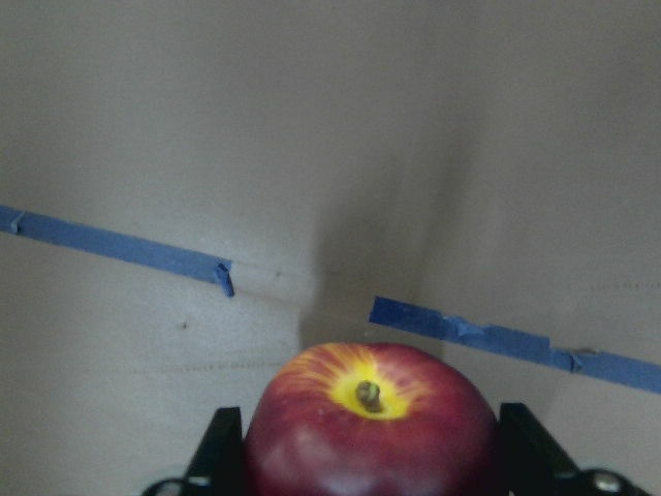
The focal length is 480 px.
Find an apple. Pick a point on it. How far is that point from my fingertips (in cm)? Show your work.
Where the fingertips would meet: pixel (367, 421), depth ≈ 16.0 cm
Apple: pixel (356, 419), depth ≈ 12.0 cm
Forward = object depth - fingertip depth = 12.0 - 16.0 = -4.0 cm
Right of the fingertips ≈ -0.6 cm
Down from the fingertips ≈ -1.5 cm
Total distance = √(forward² + right² + down²) = √((-4.0)² + (-0.6)² + (-1.5)²) = 4.3 cm
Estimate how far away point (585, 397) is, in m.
0.160
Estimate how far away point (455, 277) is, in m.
0.156
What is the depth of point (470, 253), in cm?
15.3
